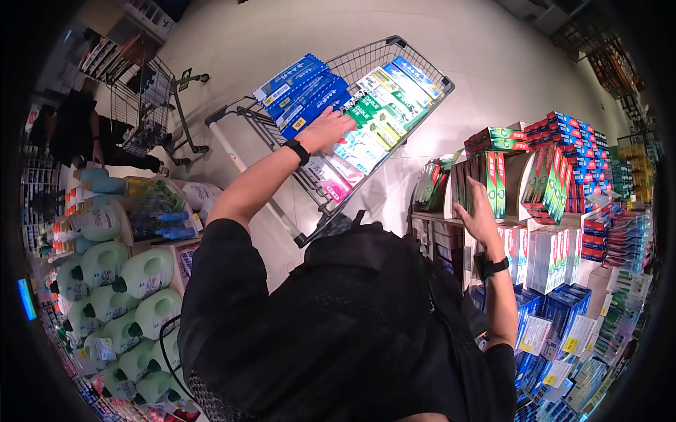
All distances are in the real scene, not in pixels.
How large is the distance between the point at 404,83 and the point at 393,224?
1006 millimetres

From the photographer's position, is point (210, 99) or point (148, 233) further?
point (210, 99)

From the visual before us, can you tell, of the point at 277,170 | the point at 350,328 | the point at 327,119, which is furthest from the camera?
the point at 327,119

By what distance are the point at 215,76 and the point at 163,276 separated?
1.827 metres

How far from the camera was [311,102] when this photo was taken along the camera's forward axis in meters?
0.547

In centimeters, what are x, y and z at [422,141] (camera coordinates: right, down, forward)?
(65.0, -54.1, 156.3)

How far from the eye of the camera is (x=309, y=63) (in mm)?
574

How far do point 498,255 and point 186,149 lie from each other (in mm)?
2205

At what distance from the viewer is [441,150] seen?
1.619 metres

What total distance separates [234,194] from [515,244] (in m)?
0.848

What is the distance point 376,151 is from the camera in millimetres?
588

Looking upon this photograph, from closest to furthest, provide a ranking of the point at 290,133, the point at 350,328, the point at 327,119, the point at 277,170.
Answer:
the point at 350,328 < the point at 277,170 < the point at 327,119 < the point at 290,133

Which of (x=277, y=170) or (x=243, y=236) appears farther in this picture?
(x=277, y=170)

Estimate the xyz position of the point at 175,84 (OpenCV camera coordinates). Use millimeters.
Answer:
(-1286, -979, 1098)

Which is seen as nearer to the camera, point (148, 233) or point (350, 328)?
point (350, 328)

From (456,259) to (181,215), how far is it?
4.410ft

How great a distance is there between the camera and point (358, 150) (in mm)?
577

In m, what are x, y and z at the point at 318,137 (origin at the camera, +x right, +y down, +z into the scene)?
(-0.049, -0.160, 0.464)

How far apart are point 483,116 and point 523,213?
145.3cm

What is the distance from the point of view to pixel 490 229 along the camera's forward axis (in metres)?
0.403

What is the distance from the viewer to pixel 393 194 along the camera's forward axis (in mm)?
1517

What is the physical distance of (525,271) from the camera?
55.9 centimetres

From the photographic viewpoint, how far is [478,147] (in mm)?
773
